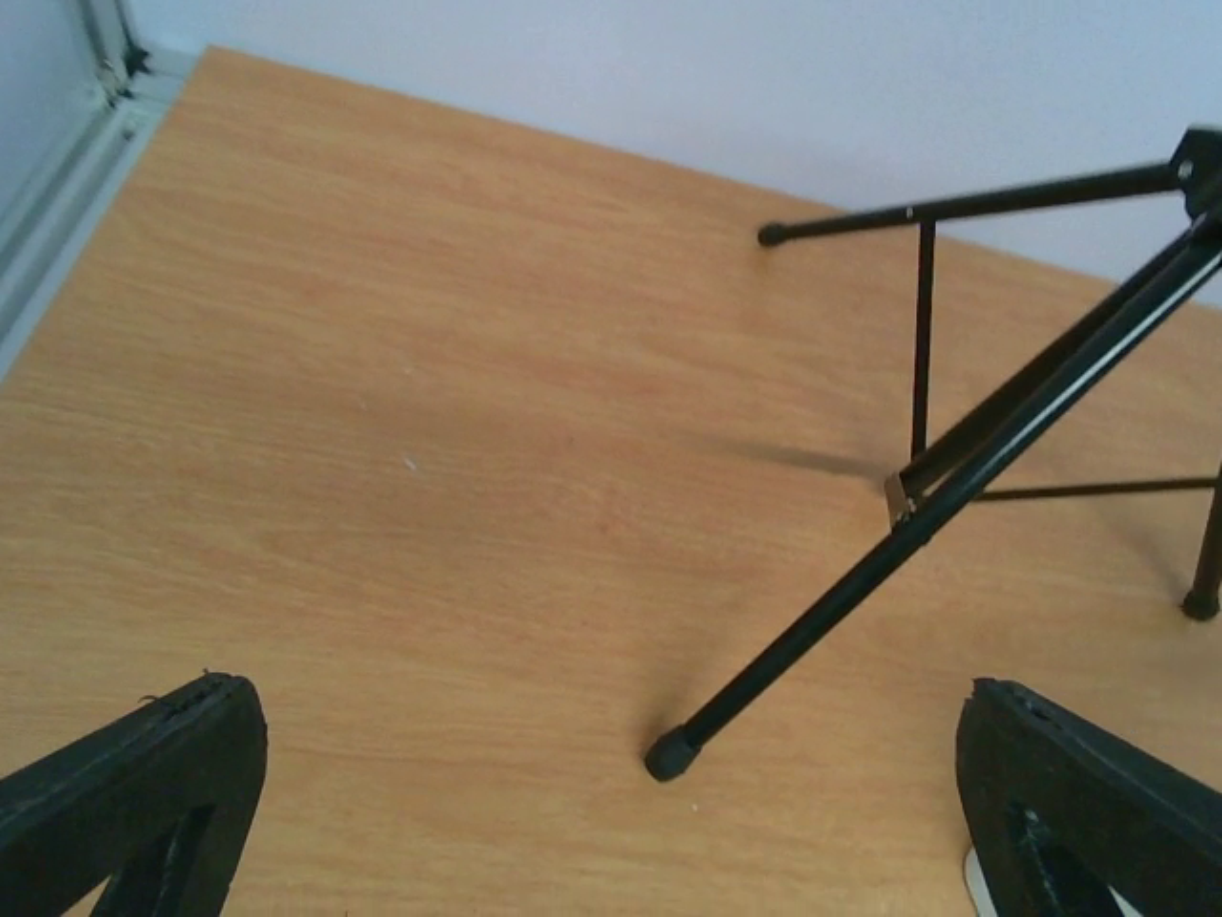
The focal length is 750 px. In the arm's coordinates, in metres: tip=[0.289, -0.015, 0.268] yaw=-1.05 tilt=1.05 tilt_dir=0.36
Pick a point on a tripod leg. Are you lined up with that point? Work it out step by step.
Tripod leg: at (1198, 262)
Going straight down, the gripper lands at: (438, 863)
Error right in the picture ≈ 0.220 m
Error up in the picture ≈ 0.178 m
Picture right, in the arm's axes = (cos(yaw), sin(yaw)) = (cos(-1.05), sin(-1.05)) = (0.498, -0.867)
Picture up, in the arm's axes = (-sin(yaw), cos(yaw)) = (0.867, 0.498)
Move = error right × picture right + error up × picture up = 0.220 × (0.498, -0.867) + 0.178 × (0.867, 0.498) = (0.264, -0.102) m
Goal = tip + move = (0.289, -0.015) + (0.264, -0.102) = (0.553, -0.117) m
Distance to move = √(0.264² + (-0.102)²) = 0.283 m
Lined up (within 0.02 m)? 0.283 ≥ 0.02, so no
